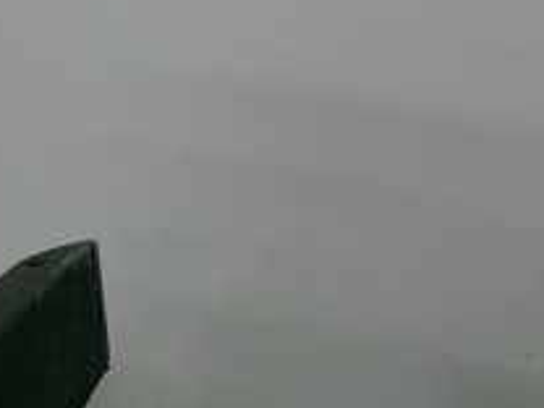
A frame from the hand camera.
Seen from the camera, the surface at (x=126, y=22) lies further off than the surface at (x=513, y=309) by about two inches.
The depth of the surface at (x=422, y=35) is seven inches.
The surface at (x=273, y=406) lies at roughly four inches from the camera.
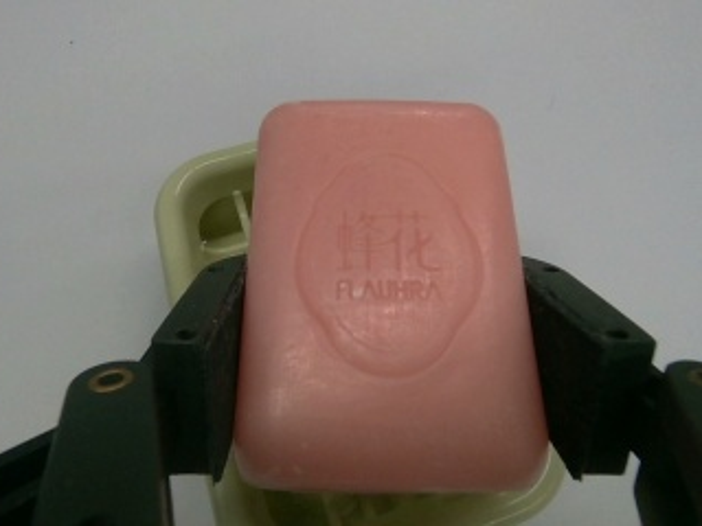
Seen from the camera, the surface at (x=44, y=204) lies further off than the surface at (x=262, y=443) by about four inches.
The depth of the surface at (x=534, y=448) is three inches.
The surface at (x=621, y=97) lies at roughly eight inches from the camera.
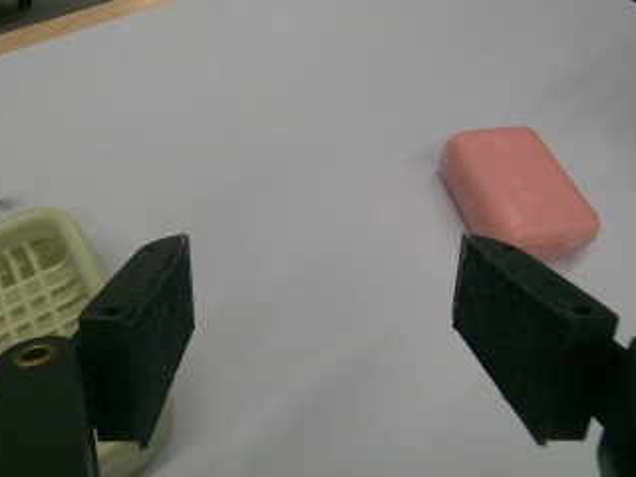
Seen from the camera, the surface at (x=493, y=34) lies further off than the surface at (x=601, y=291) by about five inches.
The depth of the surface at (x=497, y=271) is three inches.
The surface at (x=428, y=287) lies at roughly nine inches from the camera.
